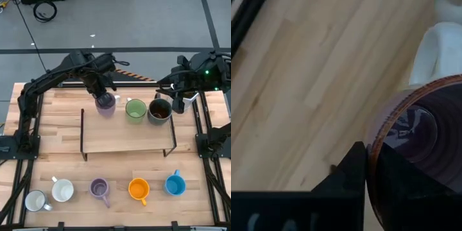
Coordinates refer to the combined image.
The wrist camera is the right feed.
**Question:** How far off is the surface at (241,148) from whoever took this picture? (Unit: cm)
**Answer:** 34.4 cm.

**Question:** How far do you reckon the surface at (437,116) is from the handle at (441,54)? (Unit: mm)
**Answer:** 68 mm.

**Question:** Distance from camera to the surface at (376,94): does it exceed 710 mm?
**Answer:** No.

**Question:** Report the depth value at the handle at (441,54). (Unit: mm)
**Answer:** 100 mm.

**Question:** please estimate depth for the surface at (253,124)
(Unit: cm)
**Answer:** 34.2 cm.

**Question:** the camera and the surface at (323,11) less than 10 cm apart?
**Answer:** No.

